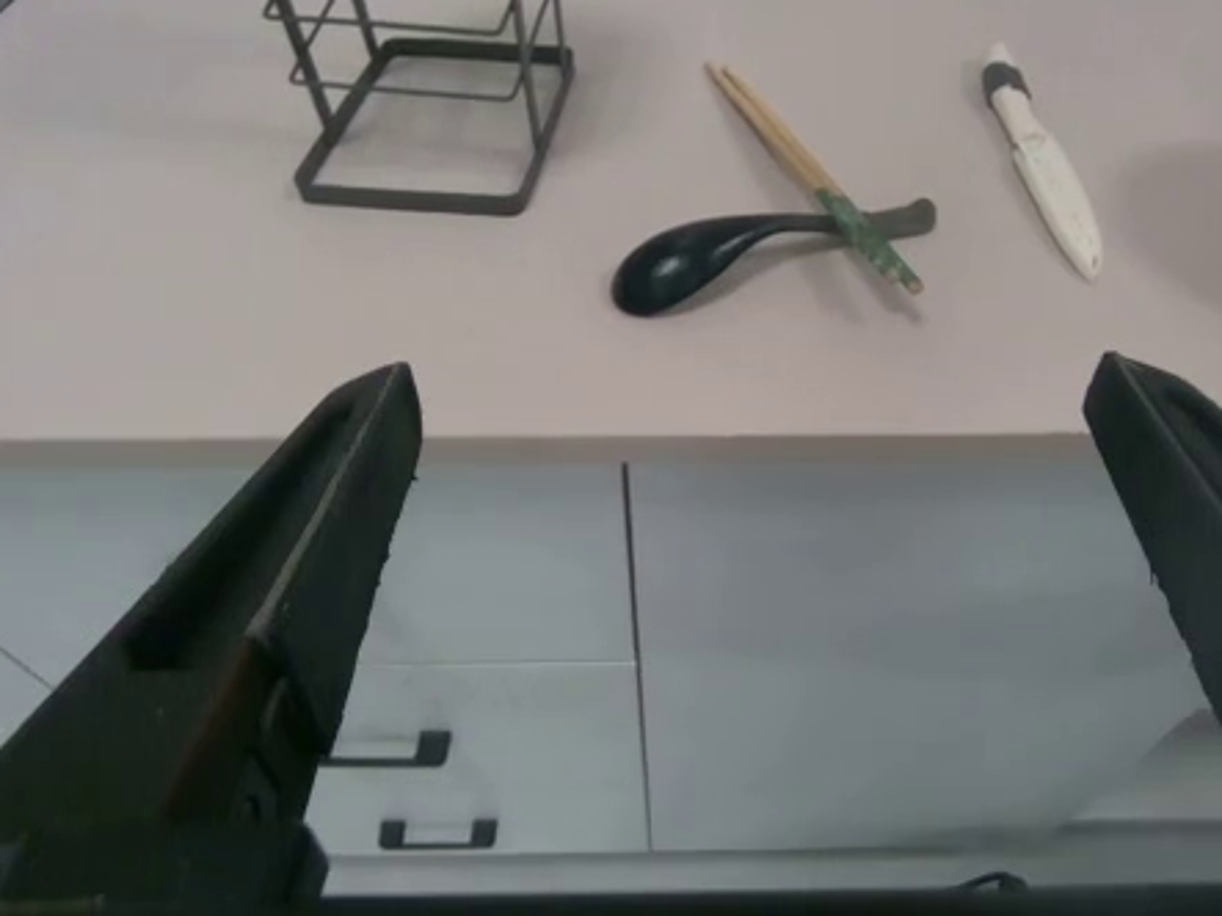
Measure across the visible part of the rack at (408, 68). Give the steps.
Real size ~ 15.5 cm
Edges: (293, 68), (572, 68)
Size in the image = 572 - 293 = 279 px
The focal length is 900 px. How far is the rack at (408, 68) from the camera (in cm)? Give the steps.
Distance = focal length * real size / size in the image = 900 * 15.5 / 279 = 50.0 cm
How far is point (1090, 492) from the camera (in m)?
0.422
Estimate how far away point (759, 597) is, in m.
0.496
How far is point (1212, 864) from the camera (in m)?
0.941
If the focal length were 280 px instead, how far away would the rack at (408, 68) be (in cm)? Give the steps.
Distance = focal length * real size / size in the image = 280 * 15.5 / 279 = 15.6 cm
